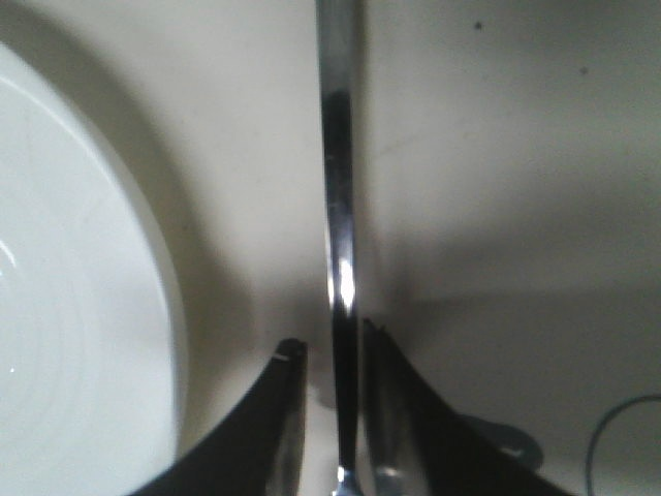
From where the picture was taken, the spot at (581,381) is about 12cm away.
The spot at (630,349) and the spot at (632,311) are 1cm apart.
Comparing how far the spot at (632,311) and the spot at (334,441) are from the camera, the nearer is the spot at (632,311).
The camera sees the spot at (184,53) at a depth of 13cm.
